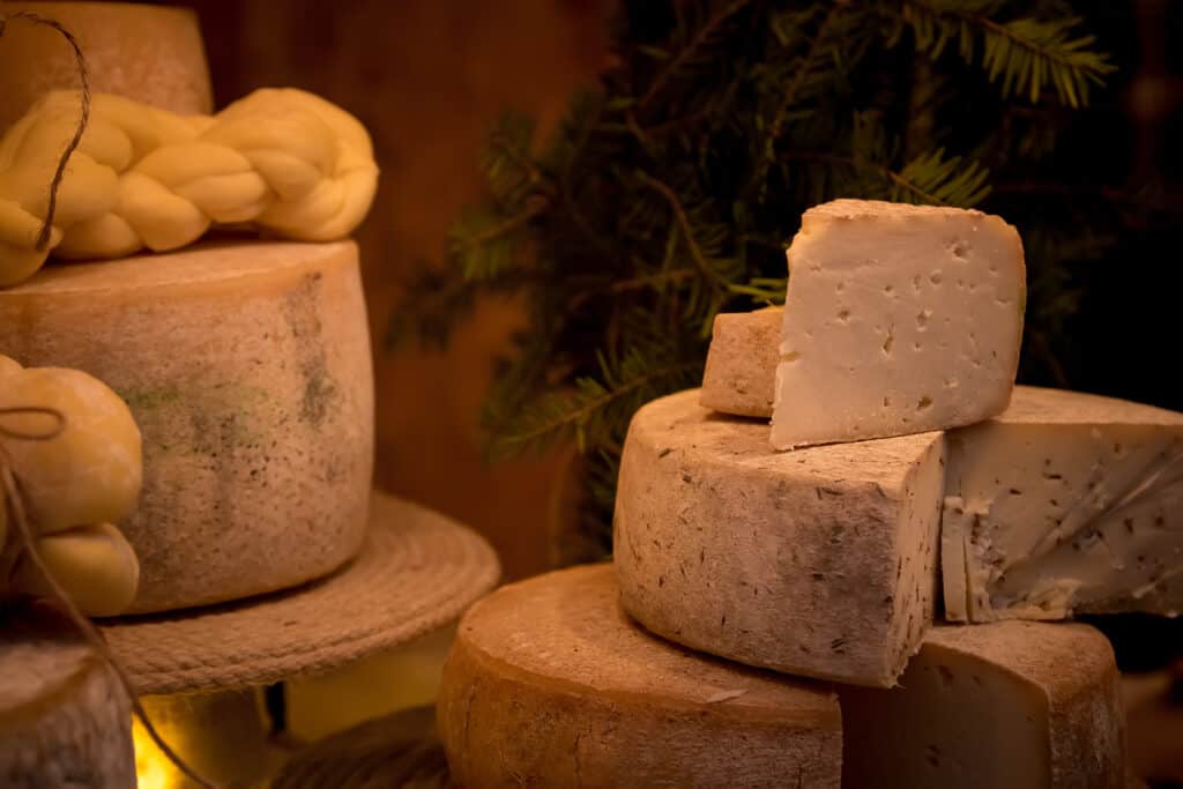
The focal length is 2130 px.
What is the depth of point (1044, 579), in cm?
112.6
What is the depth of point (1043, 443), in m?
1.107
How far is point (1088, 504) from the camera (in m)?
1.115
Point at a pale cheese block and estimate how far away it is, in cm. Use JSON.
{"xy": [778, 542], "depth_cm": 100.9}
